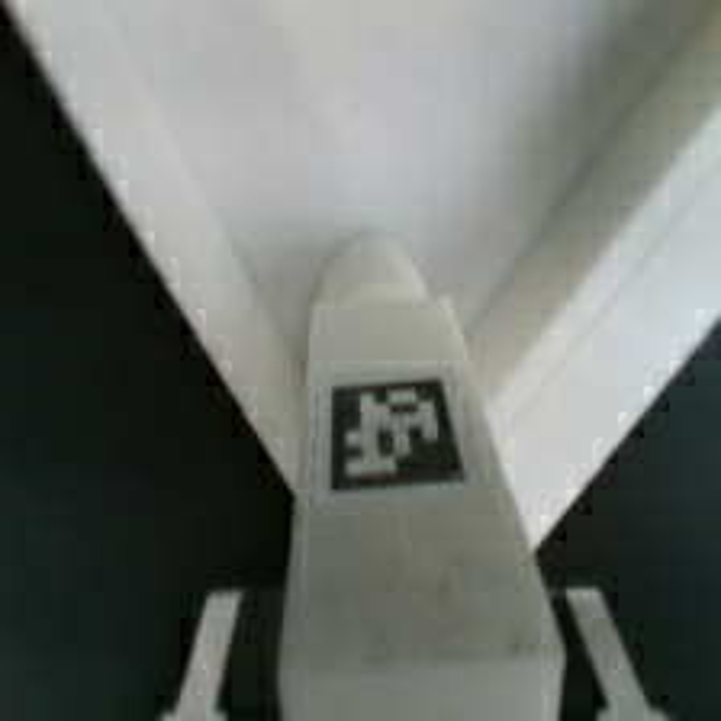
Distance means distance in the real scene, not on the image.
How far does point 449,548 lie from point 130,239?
10.6cm

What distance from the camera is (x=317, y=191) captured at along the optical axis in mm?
137

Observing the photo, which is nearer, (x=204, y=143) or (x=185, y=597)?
(x=204, y=143)

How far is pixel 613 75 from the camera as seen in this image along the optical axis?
137mm

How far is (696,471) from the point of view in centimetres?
16.7

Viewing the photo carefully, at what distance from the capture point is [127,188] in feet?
0.353

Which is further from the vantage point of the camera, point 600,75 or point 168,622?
point 168,622

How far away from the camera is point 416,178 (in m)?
0.138

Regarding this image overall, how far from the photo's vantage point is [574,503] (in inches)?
6.50

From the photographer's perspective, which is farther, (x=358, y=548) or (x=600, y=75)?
(x=600, y=75)

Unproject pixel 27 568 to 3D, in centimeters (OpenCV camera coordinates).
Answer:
(-10.2, 3.6, 15.4)

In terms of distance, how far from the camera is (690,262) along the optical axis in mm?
122

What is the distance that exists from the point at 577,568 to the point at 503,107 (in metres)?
0.091

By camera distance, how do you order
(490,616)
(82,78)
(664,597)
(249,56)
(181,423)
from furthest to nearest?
(664,597), (181,423), (249,56), (82,78), (490,616)

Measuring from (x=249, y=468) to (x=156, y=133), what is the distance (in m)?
0.060

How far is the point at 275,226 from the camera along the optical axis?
0.138 m

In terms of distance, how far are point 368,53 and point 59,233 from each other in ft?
0.280

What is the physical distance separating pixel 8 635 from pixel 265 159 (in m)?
0.118

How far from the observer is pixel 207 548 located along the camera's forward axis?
6.21 inches

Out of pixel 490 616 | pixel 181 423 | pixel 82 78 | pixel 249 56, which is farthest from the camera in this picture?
pixel 181 423

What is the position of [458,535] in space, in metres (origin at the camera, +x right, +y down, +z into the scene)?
(0.013, 0.014, 0.069)

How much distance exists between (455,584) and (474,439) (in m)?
0.020

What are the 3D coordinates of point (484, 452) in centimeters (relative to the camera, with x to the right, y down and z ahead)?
(1.8, 0.8, 7.8)
